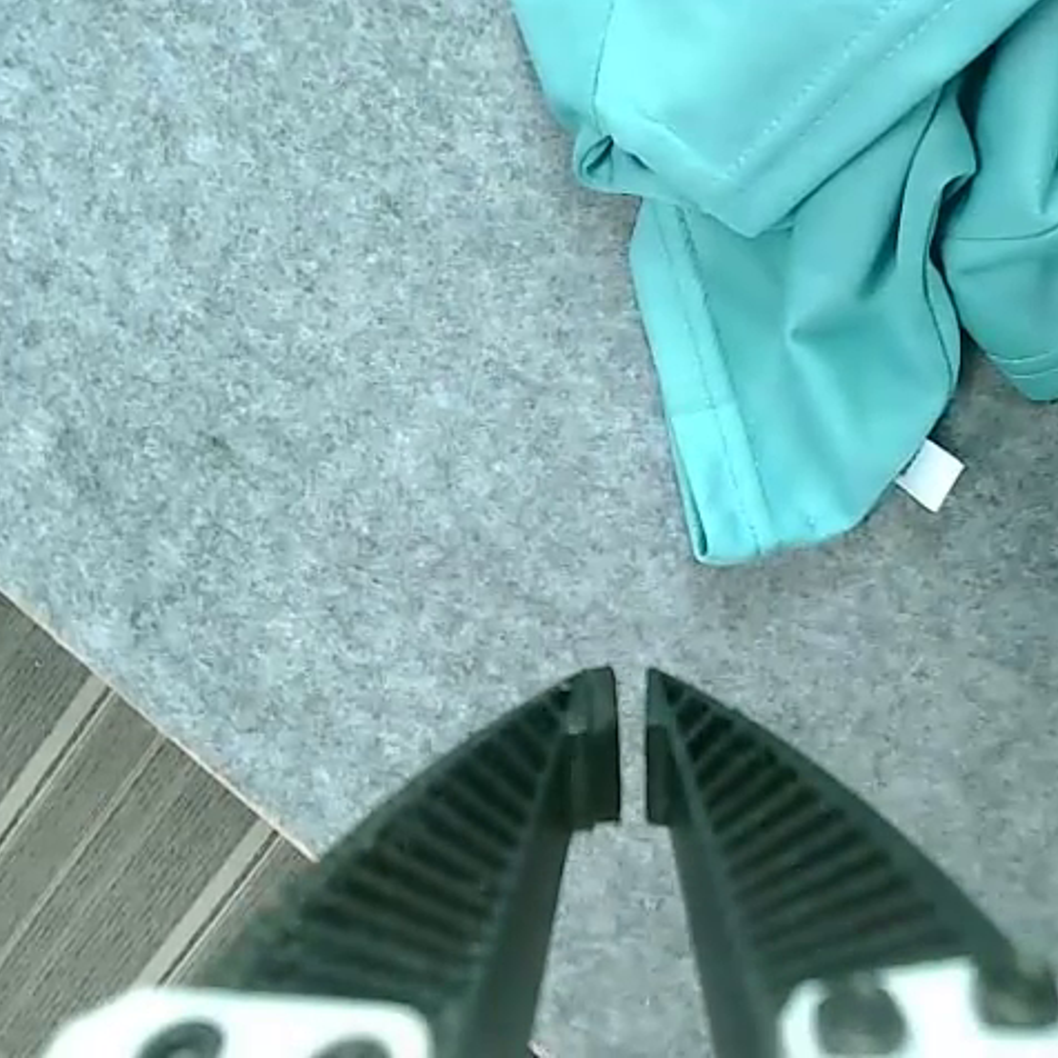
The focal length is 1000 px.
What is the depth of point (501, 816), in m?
0.103
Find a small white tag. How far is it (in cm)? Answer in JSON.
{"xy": [934, 470], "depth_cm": 24.2}
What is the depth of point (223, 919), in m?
1.084
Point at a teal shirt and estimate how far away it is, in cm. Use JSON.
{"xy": [865, 185], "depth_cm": 21.4}
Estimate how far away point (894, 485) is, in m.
0.256
